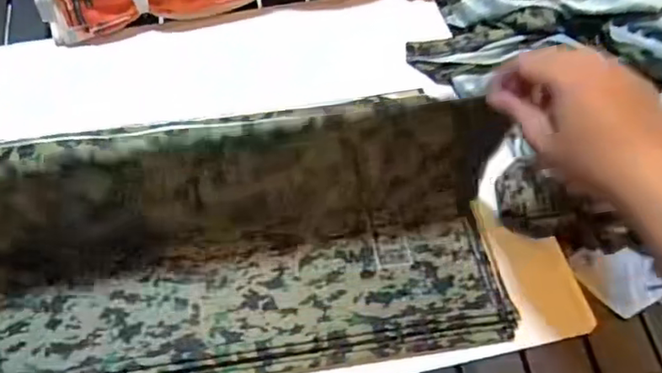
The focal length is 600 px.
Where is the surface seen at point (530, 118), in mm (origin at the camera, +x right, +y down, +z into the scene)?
(138, -48, 450)

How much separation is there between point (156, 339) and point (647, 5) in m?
0.51

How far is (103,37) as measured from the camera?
629 millimetres

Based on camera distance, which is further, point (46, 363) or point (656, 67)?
point (656, 67)

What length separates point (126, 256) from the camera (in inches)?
19.95

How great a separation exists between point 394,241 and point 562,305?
0.525 feet

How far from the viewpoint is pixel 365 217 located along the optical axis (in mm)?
567

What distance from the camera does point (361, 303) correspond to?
1.768ft

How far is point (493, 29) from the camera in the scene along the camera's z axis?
669mm

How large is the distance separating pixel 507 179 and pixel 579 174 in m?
0.19

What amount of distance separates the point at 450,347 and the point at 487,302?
0.176 feet

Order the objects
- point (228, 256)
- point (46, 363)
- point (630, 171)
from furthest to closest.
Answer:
point (228, 256)
point (46, 363)
point (630, 171)

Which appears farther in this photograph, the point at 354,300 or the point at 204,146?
the point at 354,300

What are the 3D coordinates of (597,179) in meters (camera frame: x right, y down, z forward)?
(0.167, -0.005, 0.413)

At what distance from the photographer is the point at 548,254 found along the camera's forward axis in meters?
0.59

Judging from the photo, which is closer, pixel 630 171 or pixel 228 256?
pixel 630 171

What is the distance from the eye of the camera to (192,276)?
0.52 metres

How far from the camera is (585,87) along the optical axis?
17.00 inches

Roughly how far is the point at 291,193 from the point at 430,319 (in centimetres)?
15.9

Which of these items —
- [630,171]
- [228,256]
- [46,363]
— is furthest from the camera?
[228,256]

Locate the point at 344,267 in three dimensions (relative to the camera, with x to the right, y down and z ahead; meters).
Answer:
(0.010, 0.073, 0.551)

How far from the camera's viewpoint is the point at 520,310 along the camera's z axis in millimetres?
563
